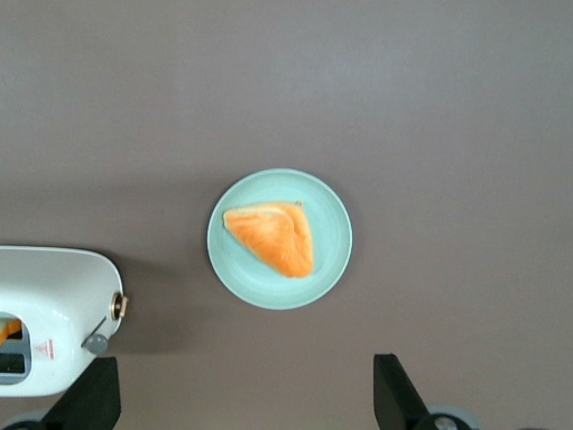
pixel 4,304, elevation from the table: 159mm
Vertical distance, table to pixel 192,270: 0mm
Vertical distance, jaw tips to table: 458mm
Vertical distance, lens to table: 600mm
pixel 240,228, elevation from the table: 36mm
